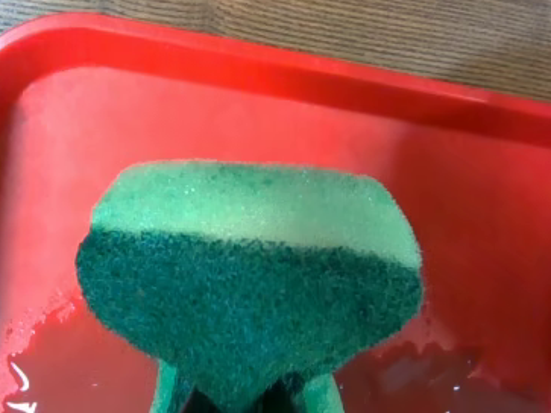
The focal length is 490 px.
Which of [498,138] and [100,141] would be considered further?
[498,138]

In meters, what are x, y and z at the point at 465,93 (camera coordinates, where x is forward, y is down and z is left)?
(0.188, -0.041, -0.070)

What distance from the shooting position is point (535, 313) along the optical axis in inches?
8.99

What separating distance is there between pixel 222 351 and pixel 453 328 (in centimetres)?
17.3

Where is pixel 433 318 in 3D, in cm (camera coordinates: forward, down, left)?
(21.8, 4.9, -6.9)

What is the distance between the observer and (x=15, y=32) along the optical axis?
0.503 ft

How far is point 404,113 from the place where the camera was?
0.195 meters

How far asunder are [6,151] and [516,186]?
203mm

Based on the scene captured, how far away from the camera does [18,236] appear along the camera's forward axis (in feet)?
0.584

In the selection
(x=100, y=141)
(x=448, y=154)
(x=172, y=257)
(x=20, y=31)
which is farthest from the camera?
(x=448, y=154)

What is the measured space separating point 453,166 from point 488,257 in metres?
0.045

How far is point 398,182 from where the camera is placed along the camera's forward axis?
0.204 metres

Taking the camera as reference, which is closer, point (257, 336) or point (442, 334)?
point (257, 336)

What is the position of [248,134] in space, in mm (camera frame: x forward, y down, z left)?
(189, -27, 11)

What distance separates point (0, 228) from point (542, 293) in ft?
0.755

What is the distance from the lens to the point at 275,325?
0.074 meters

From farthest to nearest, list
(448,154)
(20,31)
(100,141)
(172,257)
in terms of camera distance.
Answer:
(448,154) > (100,141) > (20,31) > (172,257)

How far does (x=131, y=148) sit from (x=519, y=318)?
0.606ft

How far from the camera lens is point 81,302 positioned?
0.614 ft

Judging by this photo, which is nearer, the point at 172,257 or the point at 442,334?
the point at 172,257

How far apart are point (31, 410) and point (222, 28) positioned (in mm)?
169

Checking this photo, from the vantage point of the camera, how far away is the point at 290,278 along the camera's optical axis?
7.3 cm

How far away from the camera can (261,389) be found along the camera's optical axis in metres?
0.078
